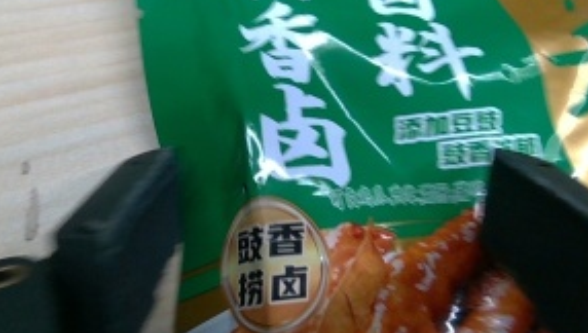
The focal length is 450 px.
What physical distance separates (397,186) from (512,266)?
30mm

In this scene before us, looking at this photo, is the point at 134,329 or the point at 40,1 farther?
the point at 40,1

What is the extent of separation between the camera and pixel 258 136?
0.103 metres

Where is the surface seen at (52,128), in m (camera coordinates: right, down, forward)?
(-0.064, -0.010, 0.117)

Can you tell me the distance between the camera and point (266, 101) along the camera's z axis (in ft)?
0.351

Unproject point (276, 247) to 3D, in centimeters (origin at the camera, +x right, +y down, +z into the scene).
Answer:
(-0.4, 1.7, 9.2)

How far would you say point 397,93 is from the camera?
4.35 inches

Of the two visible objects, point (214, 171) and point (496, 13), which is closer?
point (214, 171)

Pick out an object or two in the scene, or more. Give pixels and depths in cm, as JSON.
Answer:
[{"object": "packet", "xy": [371, 140], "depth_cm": 10.5}]

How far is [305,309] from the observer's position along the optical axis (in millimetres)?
89

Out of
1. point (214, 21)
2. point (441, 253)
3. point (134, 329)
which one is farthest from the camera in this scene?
point (214, 21)

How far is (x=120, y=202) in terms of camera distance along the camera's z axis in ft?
0.234

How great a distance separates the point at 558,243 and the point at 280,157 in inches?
2.20

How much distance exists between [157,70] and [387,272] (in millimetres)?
76

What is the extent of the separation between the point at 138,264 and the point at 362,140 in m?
0.057

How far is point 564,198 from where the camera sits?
0.069 meters

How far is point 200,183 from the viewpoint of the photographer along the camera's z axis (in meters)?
0.096

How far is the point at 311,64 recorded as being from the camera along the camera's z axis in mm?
113
